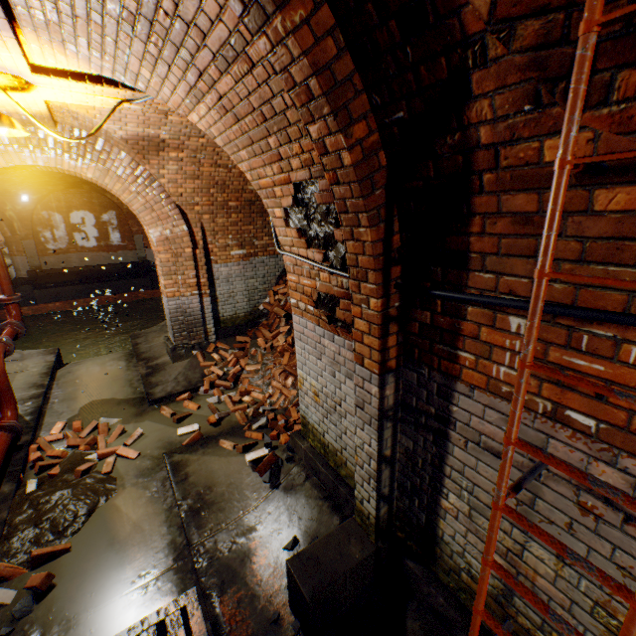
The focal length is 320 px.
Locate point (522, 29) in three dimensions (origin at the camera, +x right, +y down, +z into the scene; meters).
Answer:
(0.66, -0.93, 1.03)

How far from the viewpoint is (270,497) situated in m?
3.61

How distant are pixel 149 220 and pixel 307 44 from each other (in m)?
6.02

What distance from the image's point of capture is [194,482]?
401cm

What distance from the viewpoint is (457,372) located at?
73.2 inches

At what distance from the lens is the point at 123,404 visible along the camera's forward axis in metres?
5.99

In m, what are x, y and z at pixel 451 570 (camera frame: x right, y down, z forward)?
(0.95, 1.79, 2.25)

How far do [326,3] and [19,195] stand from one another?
66.3 ft

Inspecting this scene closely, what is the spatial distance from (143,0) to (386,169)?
1818mm

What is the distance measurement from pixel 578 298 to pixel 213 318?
735 centimetres

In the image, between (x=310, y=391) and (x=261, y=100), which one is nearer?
(x=261, y=100)

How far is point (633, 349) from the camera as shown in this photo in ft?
3.84

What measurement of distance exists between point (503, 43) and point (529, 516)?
6.95ft

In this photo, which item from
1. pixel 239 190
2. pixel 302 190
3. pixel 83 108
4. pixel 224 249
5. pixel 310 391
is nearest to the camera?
pixel 302 190

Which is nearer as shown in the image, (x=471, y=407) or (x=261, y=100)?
(x=471, y=407)

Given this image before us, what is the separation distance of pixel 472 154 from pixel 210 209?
6456 millimetres

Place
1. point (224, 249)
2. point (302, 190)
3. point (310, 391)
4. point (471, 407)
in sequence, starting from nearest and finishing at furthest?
1. point (471, 407)
2. point (302, 190)
3. point (310, 391)
4. point (224, 249)

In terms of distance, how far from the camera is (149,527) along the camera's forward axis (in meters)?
3.60

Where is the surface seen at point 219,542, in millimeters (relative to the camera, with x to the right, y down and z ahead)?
(-1015, 2301, 3266)

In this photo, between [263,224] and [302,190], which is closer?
[302,190]

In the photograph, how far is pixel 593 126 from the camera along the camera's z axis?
3.33 feet

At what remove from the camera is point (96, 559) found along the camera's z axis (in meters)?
3.26

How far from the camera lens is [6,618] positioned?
110 inches
